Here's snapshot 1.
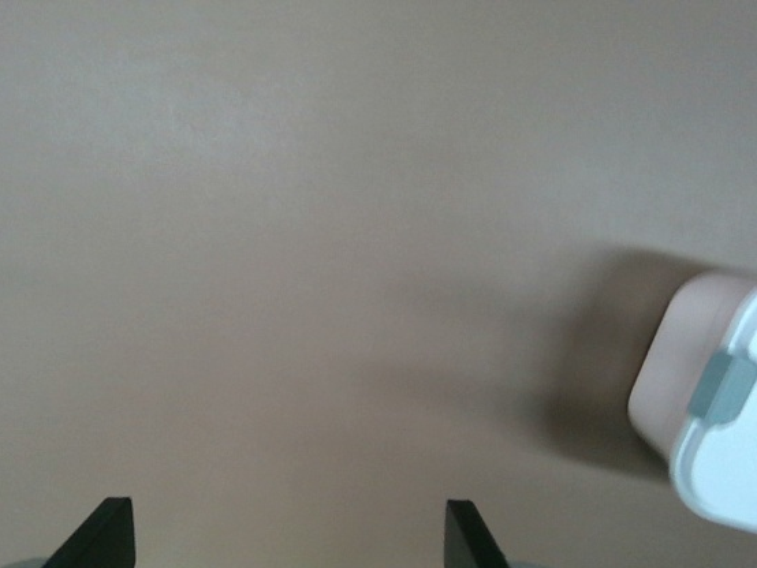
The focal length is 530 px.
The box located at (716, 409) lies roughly 44.7 centimetres from the fingertips.
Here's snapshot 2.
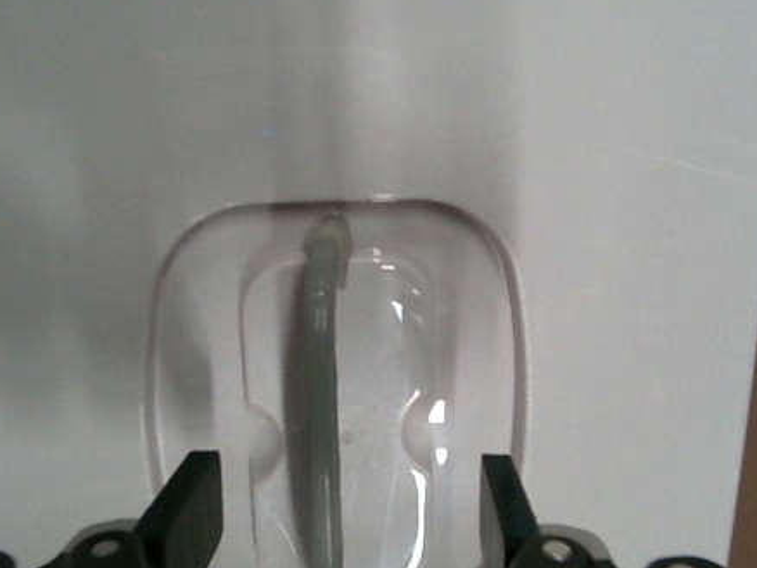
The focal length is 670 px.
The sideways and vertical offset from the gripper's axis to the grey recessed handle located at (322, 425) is 1.0 centimetres to the left and 1.3 centimetres up.
